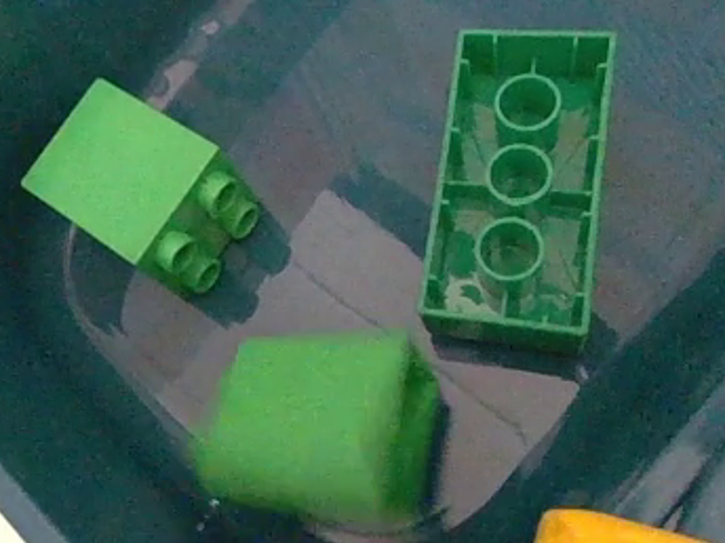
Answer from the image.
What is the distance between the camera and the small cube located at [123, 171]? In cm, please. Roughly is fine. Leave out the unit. 18
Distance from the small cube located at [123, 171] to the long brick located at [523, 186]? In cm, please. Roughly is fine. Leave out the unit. 9
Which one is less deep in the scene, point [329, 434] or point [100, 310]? point [329, 434]
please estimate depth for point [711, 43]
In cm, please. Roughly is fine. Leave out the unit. 20
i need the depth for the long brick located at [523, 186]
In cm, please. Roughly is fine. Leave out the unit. 18
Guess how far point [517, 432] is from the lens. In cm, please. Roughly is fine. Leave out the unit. 18
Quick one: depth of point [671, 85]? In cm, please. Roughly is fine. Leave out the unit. 20
